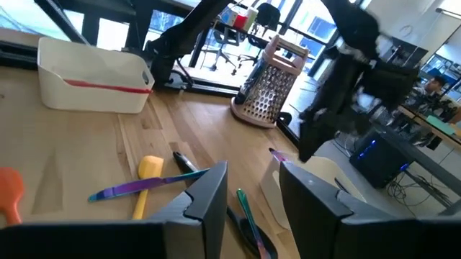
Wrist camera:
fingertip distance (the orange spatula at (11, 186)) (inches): 14
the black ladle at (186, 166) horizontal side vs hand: left
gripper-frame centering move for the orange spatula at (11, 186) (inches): left by 11, then down by 4
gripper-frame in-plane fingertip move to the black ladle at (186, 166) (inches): left by 4, then down by 7
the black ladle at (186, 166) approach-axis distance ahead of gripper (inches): 12
